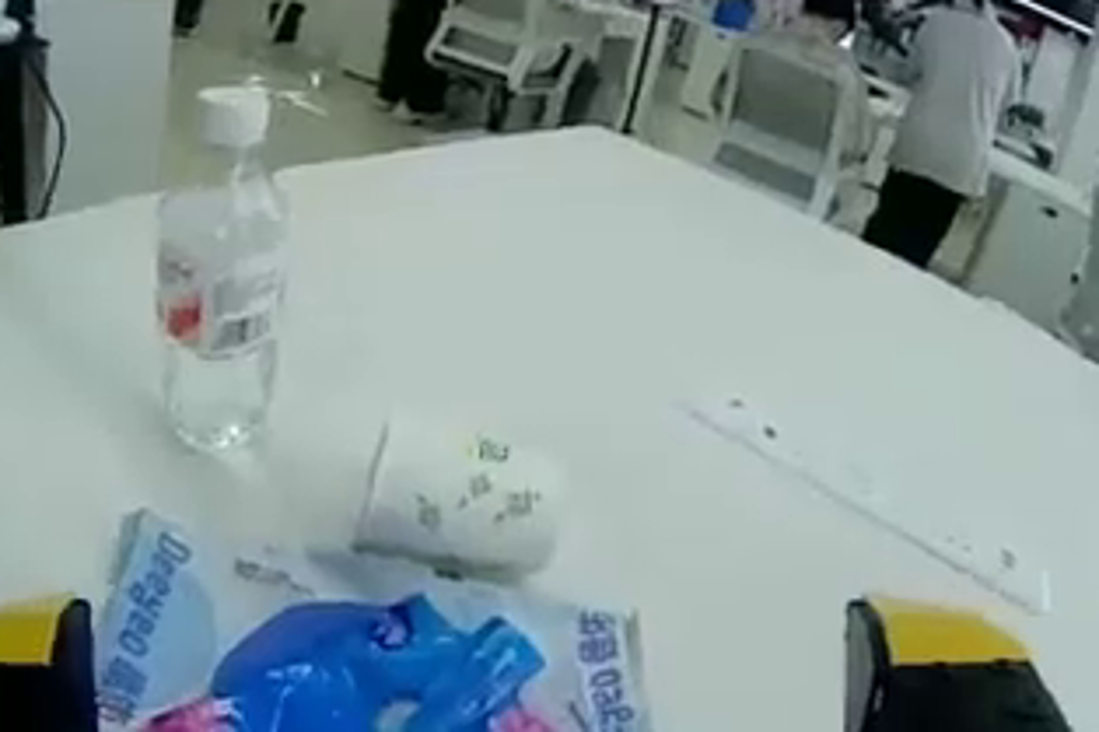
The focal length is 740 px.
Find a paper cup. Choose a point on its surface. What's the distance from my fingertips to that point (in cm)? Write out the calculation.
Where the fingertips would meet: at (526, 594), depth ≈ 12.8 cm
Paper cup: at (456, 495), depth ≈ 29.3 cm
Ahead = object depth − fingertip depth = 29.3 − 12.8 = 16.5 cm
Right of the fingertips ≈ -1.5 cm
Down from the fingertips ≈ 2.7 cm
Straight-line distance = √(ahead² + right² + down²) = √(16.5² + (-1.5)² + 2.7²) = 16.8 cm
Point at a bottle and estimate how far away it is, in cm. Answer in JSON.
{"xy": [222, 232], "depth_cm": 30.8}
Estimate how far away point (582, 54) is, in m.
3.161
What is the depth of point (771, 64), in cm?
224.9
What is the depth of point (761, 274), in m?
0.719
